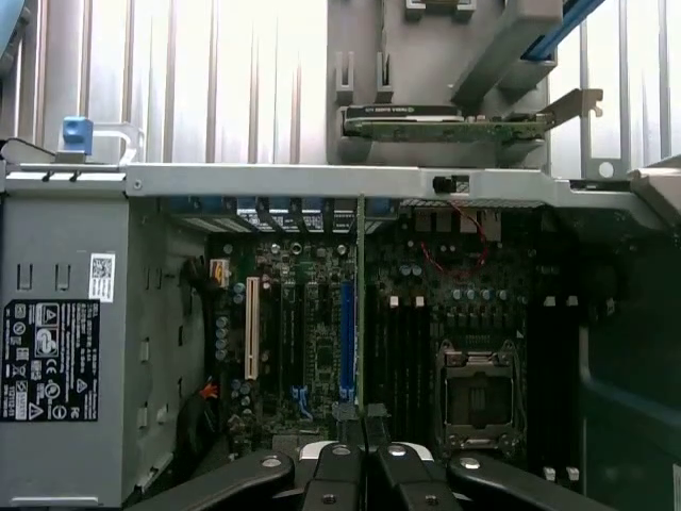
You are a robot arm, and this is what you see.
- Estimate how far from the lens pixel 272,94 is. Use mm.
= 394
- Quick one: how much further out is pixel 318,163 than pixel 59,322? Use mm.
= 170
- Tell me the distance between pixel 59,322 and pixel 327,389. Use mm.
= 217
- Is pixel 598,345 more than 600 mm from where the picture was taken?
= No
- camera to pixel 487,290 distance pls
Use mm.
= 365
- Is pixel 126,18 less than 190 mm away from where the picture was taken?
= No
